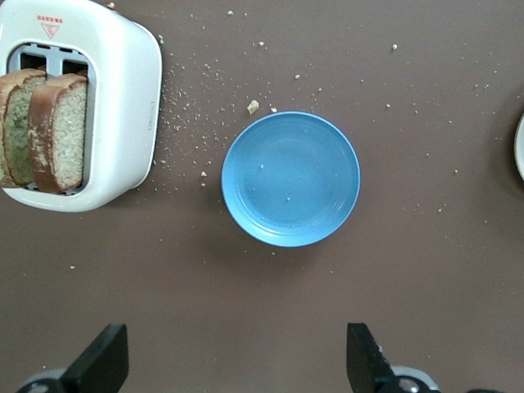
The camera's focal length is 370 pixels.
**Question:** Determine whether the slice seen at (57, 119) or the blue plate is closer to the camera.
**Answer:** slice

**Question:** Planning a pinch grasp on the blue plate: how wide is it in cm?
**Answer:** 19.5

